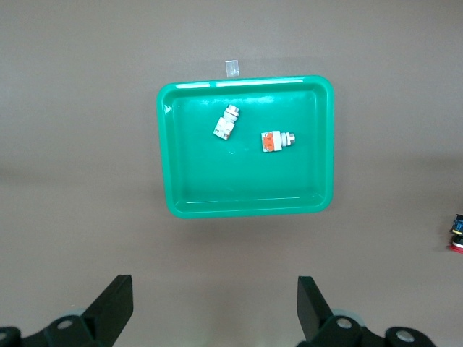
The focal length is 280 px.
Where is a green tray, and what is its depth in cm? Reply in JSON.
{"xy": [246, 183], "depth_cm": 57.5}
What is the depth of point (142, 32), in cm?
51.7
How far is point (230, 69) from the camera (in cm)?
53.0
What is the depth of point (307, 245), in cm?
60.9
